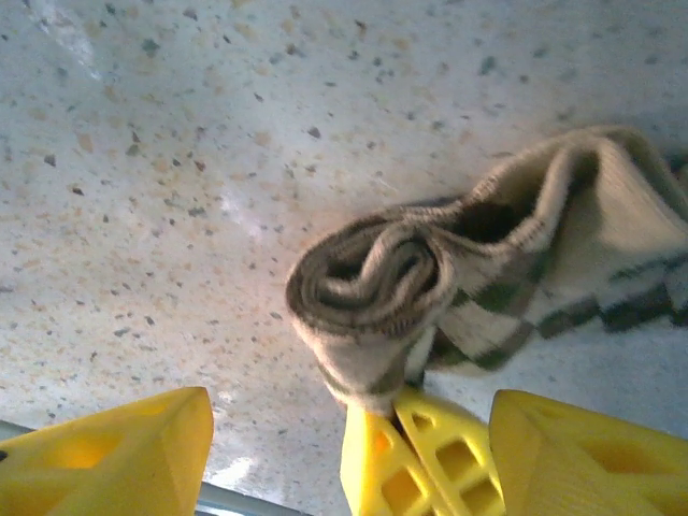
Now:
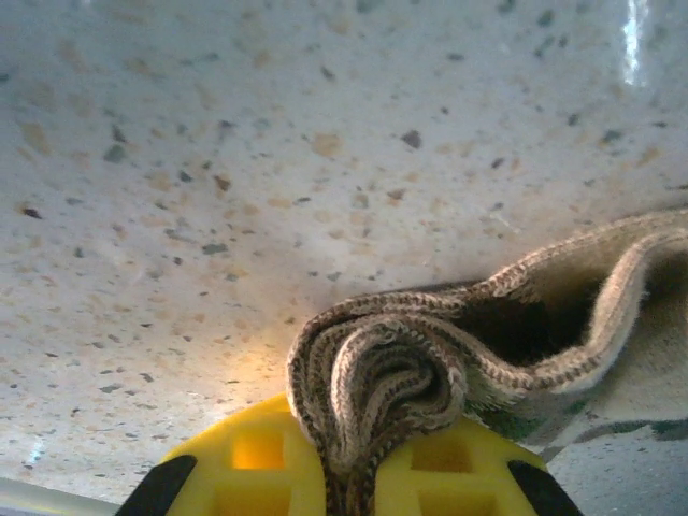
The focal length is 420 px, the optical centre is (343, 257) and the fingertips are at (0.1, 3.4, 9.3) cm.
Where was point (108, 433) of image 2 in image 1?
[117, 377]
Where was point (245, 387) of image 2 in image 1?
[223, 327]
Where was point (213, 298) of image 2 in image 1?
[196, 249]
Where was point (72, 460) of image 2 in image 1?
[87, 407]
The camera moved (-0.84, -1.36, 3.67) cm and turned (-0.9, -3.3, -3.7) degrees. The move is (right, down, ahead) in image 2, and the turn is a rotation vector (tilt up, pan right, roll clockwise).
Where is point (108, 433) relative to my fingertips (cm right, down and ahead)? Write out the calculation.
Match in image 1: (117, 377)
Lens distortion: small
With the camera's turn undone = (117, 377) rotated by (0.9, 3.3, 3.7) degrees = (141, 353)
Parallax in y = 353 - 433 = -80 px
Pixels from centre = 353 - 257 = 96 px
Depth = (focal length · move down - pixels from centre · move ahead) / parallax = (420 · (-1.36) - 96 · 3.67) / (-80) = (-571.2 - 352.32) / (-80) = -923.52 / (-80) = 11.5 cm
Right of the camera ≈ -6.6 cm
Down from the camera ≈ 4.9 cm
Offset = (right, down, depth) - fingertips = (-6.6, 4.9, 11.5) - (0.1, 3.4, 9.3) = (-6.7, 1.5, 2.2) cm
If I closed now, would that point be between the fingertips? no
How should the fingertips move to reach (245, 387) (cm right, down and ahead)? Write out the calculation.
Match in image 1: (223, 327)
Lens distortion: small
With the camera's turn undone = (223, 327) rotated by (0.9, 3.3, 3.7) degrees = (245, 312)
Parallax in y = 312 - 387 = -75 px
Pixels from centre = 312 - 257 = 55 px
Depth = (focal length · move down - pixels from centre · move ahead) / parallax = (420 · (-1.36) - 55 · 3.67) / (-75) = (-571.2 - 201.85) / (-75) = -773.05 / (-75) = 10.3 cm
Right of the camera = (x - centre x) · depth / focal length = (245 - 343) · 10.3 / 420 = -2.4 cm
Down from the camera = (y - centre y) · depth / focal length = (387 - 257) · 10.3 / 420 = 3.2 cm
Offset = (right, down, depth) - fingertips = (-2.4, 3.2, 10.3) - (0.1, 3.4, 9.3) = (-2.5, -0.2, 1.0) cm
If I closed now, would that point be between the fingertips? maybe
